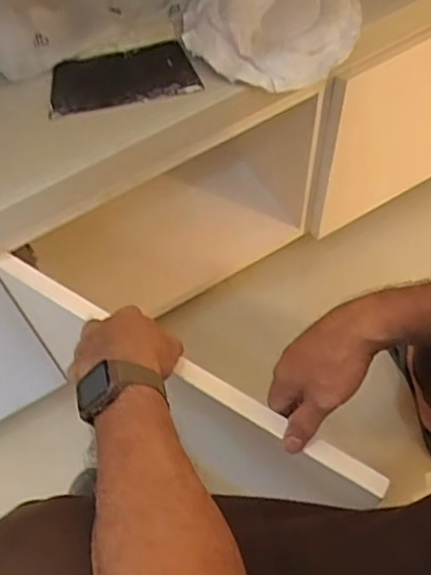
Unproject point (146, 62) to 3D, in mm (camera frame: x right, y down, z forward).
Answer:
(-71, -228, 653)

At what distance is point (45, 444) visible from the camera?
882mm

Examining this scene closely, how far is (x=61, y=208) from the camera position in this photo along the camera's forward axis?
1.965 ft

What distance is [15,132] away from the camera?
2.222 ft

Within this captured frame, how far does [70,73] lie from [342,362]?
40.1 cm

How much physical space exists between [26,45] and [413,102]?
0.480 meters

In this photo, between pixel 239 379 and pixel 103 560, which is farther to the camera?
pixel 239 379

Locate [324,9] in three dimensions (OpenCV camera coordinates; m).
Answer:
(0.109, -0.276, 0.648)

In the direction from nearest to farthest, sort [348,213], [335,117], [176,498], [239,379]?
[176,498]
[335,117]
[348,213]
[239,379]

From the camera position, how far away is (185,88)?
613 mm

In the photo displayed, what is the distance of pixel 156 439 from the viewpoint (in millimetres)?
359

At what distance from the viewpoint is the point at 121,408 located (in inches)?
14.70

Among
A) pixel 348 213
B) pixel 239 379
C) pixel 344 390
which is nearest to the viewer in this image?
pixel 344 390

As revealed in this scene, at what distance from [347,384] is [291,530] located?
11.3cm

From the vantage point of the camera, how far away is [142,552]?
0.292m

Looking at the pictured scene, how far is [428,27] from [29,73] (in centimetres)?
43.8

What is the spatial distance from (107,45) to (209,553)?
20.30 inches

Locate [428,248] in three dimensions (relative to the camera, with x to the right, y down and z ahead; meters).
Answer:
(0.399, -0.070, 1.156)

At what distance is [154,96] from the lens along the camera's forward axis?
0.609m

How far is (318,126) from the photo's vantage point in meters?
0.762

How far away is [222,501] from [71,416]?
1.702 ft

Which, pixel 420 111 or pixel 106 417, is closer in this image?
pixel 106 417

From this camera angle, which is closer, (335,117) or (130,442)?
(130,442)
